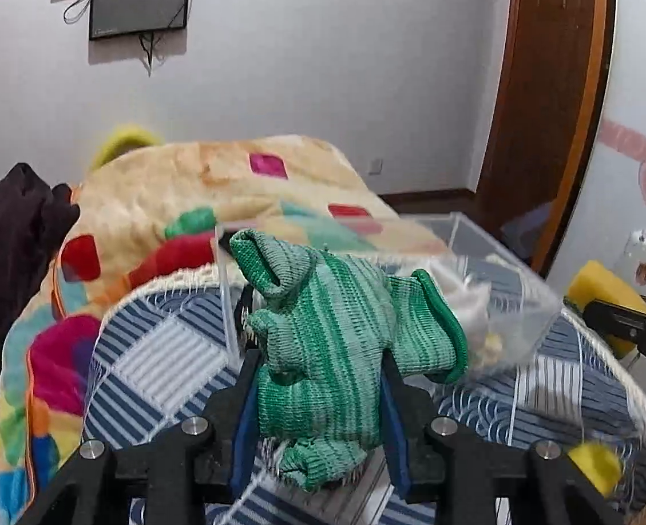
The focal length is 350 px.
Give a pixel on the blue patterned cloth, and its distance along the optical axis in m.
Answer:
(183, 348), 0.258 m

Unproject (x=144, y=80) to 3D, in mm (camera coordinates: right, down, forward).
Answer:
(-725, -747, 1164)

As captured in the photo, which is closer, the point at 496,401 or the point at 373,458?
the point at 373,458

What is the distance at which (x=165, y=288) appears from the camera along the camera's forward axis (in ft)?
1.067

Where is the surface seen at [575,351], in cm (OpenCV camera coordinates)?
(26.2, 9.0, 28.7)

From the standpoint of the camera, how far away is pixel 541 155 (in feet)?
5.728

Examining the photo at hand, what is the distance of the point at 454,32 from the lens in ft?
5.384

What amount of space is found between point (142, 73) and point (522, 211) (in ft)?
7.247

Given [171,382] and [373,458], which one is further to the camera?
[171,382]

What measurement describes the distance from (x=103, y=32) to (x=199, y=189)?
0.956 metres

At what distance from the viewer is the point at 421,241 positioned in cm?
37.2

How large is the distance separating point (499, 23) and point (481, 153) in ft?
3.098

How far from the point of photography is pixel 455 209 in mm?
2185

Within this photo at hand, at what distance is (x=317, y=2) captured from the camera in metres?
1.279

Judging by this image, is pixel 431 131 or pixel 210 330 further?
pixel 431 131

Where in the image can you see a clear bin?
[510, 273]

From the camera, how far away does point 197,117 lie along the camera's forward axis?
53.58 inches

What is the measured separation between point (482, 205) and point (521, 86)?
88.8 cm

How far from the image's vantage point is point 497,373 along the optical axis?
0.267 meters
